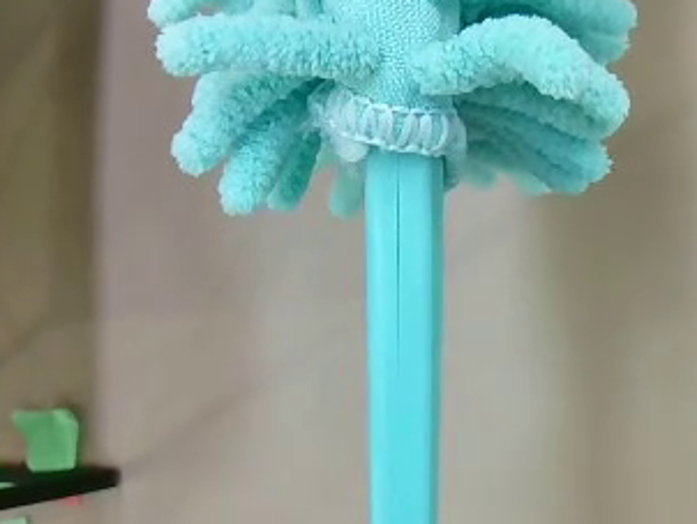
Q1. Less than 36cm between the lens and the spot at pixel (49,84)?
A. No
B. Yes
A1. A

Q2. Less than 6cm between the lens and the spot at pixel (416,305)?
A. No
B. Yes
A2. A

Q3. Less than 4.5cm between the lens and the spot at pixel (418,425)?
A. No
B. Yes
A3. A

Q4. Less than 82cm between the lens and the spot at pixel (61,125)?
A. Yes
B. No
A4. A

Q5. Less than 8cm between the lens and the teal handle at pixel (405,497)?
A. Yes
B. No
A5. B

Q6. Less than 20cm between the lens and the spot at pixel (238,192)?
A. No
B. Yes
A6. B

